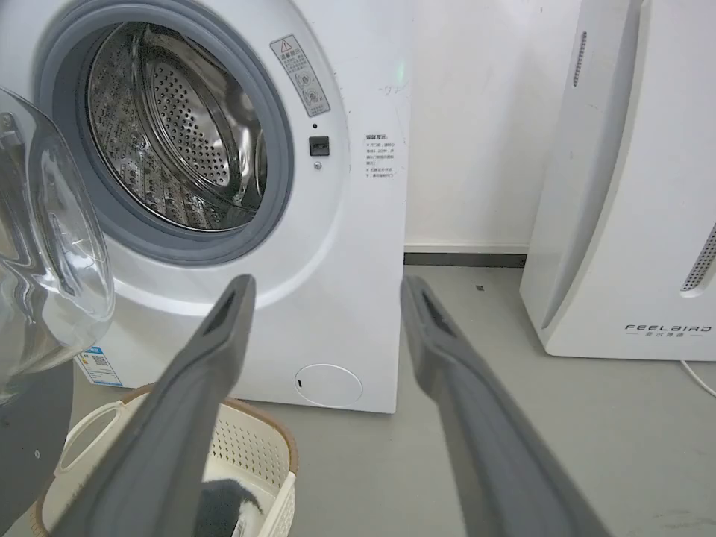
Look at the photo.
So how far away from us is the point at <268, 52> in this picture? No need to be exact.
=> 0.36 m
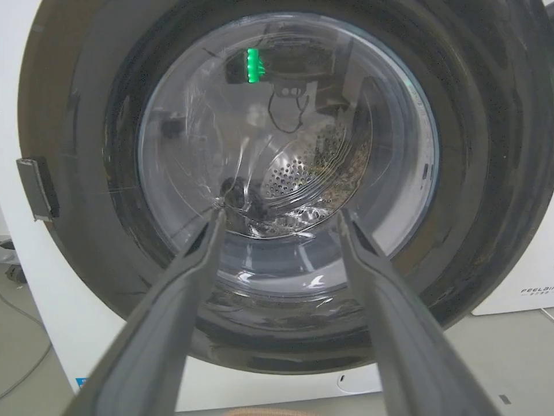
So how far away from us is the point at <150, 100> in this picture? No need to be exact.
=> 0.28 m
